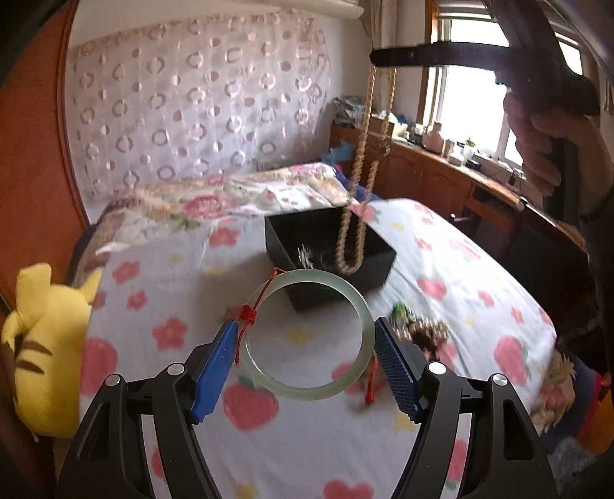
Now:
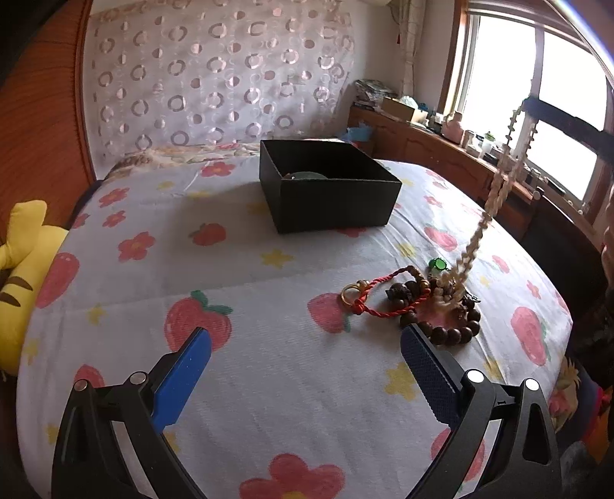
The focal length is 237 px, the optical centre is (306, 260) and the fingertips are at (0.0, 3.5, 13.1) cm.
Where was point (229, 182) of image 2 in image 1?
[238, 253]
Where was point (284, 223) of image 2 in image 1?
[299, 302]
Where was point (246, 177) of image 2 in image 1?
[253, 247]
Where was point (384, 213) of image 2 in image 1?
[381, 278]
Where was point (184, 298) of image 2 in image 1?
[233, 382]
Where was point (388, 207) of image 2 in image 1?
[385, 273]
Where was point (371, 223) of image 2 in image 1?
[371, 286]
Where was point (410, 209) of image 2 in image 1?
[403, 260]
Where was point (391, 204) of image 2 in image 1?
[387, 270]
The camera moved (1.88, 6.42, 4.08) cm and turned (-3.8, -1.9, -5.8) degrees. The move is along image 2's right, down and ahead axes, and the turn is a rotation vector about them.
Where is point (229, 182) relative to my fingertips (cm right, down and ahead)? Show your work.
Match in image 1: (238, 253)
Lens distortion: too large to triangulate
Depth ≈ 29.5 cm
Right of the camera ≈ -10.4 cm
Down from the camera ≈ -10.6 cm
From the fingertips = (right, down, depth) - fingertips = (-10.4, -10.6, 29.5) - (0.0, 3.5, 13.1) = (-10.4, -14.1, 16.4) cm
Would the fingertips close on that exact spot? no
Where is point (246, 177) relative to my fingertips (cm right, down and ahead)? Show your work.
Match in image 1: (253, 247)
Lens distortion: too large to triangulate
Depth ≈ 30.9 cm
Right of the camera ≈ -8.4 cm
Down from the camera ≈ -11.6 cm
From the fingertips = (right, down, depth) - fingertips = (-8.4, -11.6, 30.9) - (0.0, 3.5, 13.1) = (-8.4, -15.1, 17.8) cm
Would the fingertips close on that exact spot? no
